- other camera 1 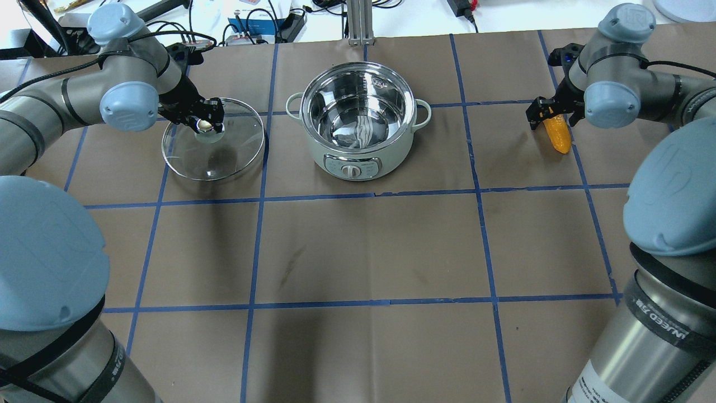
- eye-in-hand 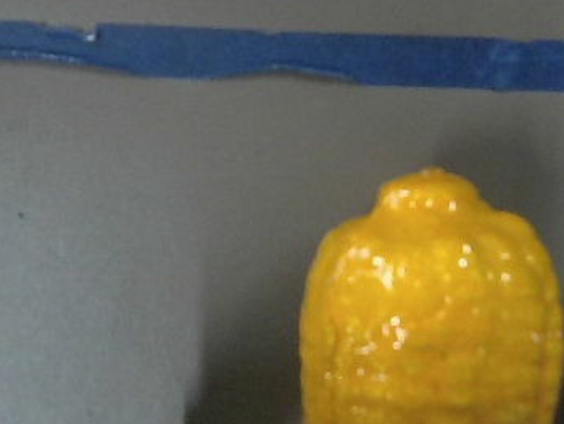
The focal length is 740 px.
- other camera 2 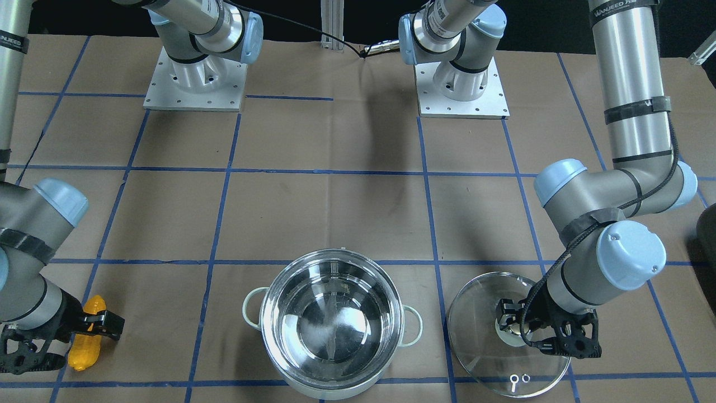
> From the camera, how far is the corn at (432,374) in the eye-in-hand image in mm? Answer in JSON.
{"answer_mm": 114}
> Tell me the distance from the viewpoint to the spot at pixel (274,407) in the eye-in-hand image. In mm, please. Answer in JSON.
{"answer_mm": 152}
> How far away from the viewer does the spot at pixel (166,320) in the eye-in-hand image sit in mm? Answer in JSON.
{"answer_mm": 152}
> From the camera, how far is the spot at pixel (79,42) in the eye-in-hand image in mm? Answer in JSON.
{"answer_mm": 148}
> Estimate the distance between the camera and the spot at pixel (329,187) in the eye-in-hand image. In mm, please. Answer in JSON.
{"answer_mm": 146}
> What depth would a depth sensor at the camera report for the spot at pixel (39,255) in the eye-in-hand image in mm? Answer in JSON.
{"answer_mm": 153}
